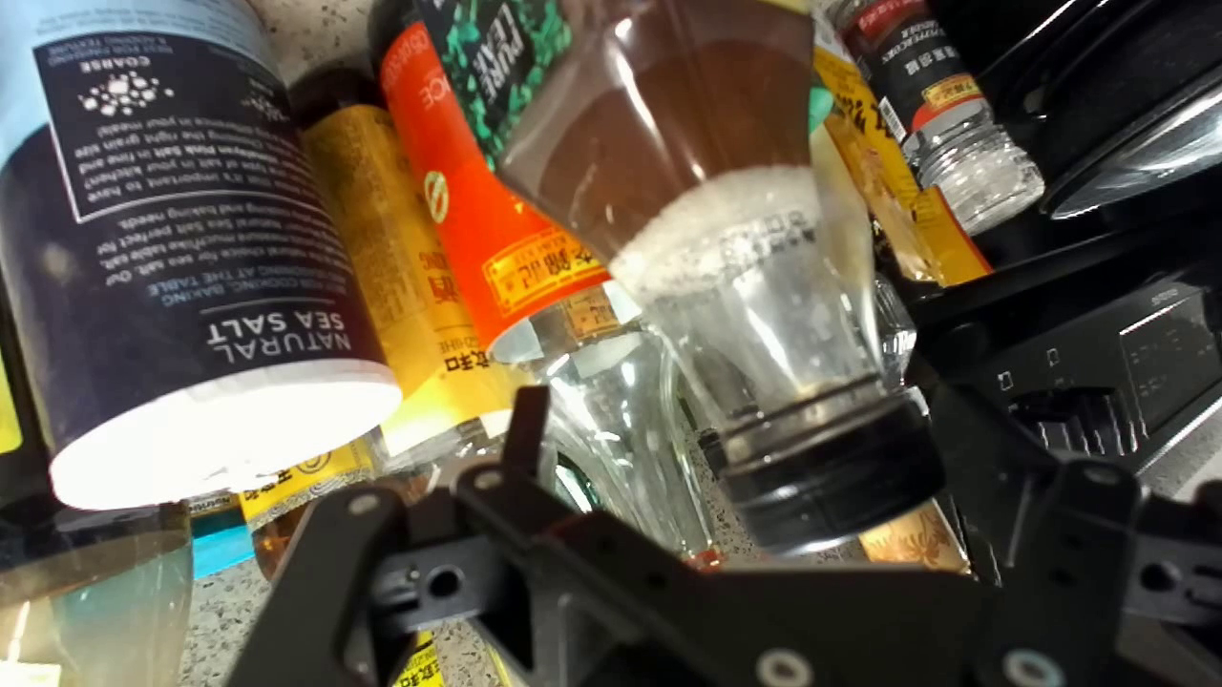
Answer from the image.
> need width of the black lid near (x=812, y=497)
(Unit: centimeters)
1.7 centimeters
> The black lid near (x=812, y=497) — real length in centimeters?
3.8 centimeters
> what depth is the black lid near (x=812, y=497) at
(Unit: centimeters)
12.1 centimeters
